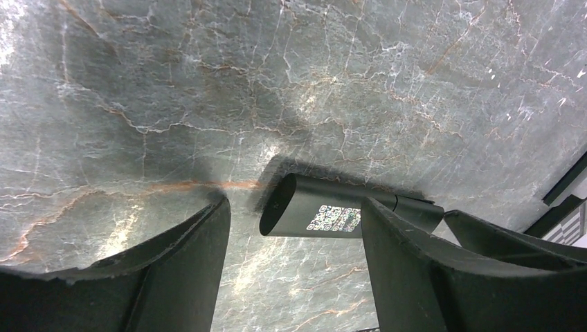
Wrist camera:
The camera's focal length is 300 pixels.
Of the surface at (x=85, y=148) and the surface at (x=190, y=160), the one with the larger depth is the surface at (x=190, y=160).
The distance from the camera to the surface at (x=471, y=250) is 24.1 cm.
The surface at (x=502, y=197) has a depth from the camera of 33.0 cm.
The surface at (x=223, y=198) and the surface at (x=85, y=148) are 6.0 cm apart.
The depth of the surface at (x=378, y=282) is 11.6 cm.
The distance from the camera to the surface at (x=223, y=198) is 14.5 cm.
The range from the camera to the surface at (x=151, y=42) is 9.6 cm.
